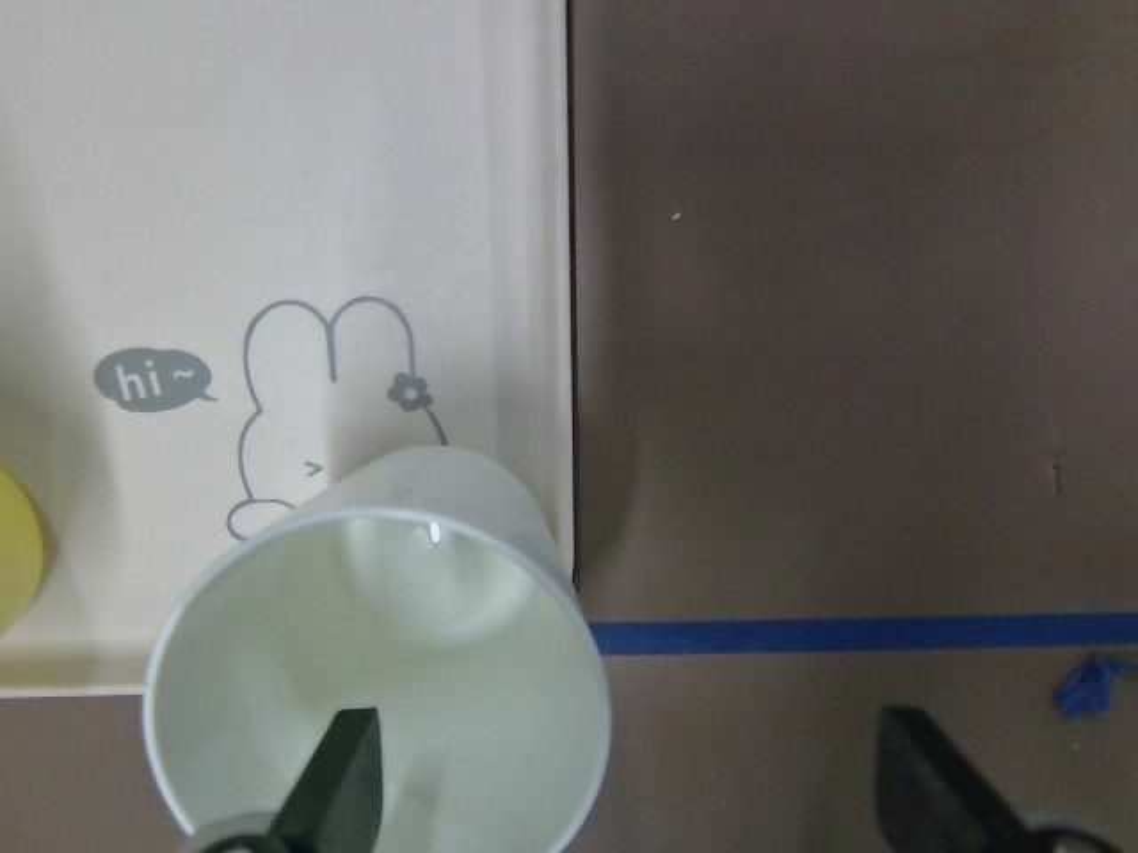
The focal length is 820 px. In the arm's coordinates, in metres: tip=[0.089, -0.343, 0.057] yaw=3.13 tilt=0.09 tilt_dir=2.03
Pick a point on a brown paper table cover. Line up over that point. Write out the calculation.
Brown paper table cover: at (854, 320)
Going straight down, the gripper lands at: (611, 595)
Gap right in the image ≈ 0.062 m
Gap up in the image ≈ 0.074 m
Image right, in the arm's axes = (cos(yaw), sin(yaw)) = (cos(3.13), sin(3.13)) = (-1.000, 0.012)
Image up, in the arm's axes = (-sin(yaw), cos(yaw)) = (-0.012, -1.000)
Move = gap right × image right + gap up × image up = 0.062 × (-1.000, 0.012) + 0.074 × (-0.012, -1.000) = (-0.063, -0.073) m
Target = tip + move = (0.089, -0.343) + (-0.063, -0.073) = (0.026, -0.416) m
Length of the move = √((-0.063)² + (-0.073)²) = 0.096 m
Lined up before the move (within 0.02 m)? 0.096 ≥ 0.02, so no
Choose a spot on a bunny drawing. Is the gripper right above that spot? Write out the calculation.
Bunny drawing: at (331, 400)
Going straight down, the gripper lands at: (611, 595)
Gap right in the image ≈ -0.070 m
Gap up in the image ≈ 0.057 m
Image right, in the arm's axes = (cos(yaw), sin(yaw)) = (cos(3.13), sin(3.13)) = (-1.000, 0.012)
Image up, in the arm's axes = (-sin(yaw), cos(yaw)) = (-0.012, -1.000)
Move = gap right × image right + gap up × image up = -0.070 × (-1.000, 0.012) + 0.057 × (-0.012, -1.000) = (0.069, -0.058) m
Target = tip + move = (0.089, -0.343) + (0.069, -0.058) = (0.158, -0.401) m
Length of the move = √(0.069² + (-0.058)²) = 0.090 m
Lined up (within 0.02 m)? 0.090 ≥ 0.02, so no
